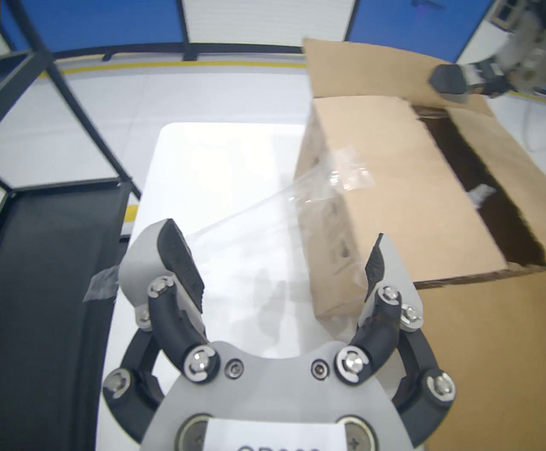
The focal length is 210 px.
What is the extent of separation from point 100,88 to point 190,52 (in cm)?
85.5

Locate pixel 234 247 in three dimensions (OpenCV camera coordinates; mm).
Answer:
(-65, 33, 315)

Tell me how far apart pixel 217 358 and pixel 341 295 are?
160 mm

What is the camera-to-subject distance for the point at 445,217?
0.175m

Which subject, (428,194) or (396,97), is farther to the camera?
(396,97)

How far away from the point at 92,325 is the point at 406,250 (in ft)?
1.968

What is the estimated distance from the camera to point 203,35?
171.5 centimetres

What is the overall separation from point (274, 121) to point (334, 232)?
1.456 metres

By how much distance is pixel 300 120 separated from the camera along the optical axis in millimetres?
1477

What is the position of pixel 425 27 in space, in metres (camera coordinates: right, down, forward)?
(1.458, -1.954, 1.791)

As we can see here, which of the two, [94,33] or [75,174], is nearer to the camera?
[75,174]

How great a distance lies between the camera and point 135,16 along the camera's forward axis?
5.047 feet

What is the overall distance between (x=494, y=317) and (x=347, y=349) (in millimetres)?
152

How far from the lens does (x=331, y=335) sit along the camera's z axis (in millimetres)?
265

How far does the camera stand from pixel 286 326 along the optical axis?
0.266m

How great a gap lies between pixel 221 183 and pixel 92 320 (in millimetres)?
419

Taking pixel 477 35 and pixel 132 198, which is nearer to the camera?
pixel 132 198

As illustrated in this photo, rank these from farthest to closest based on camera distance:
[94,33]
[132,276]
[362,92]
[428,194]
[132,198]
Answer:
[94,33], [132,198], [362,92], [428,194], [132,276]

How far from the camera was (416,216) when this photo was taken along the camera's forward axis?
17.3 cm

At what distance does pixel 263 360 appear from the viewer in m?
0.058

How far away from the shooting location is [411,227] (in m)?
0.167

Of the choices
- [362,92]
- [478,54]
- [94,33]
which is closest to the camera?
[362,92]

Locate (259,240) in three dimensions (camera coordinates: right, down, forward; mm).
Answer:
(-27, 23, 324)
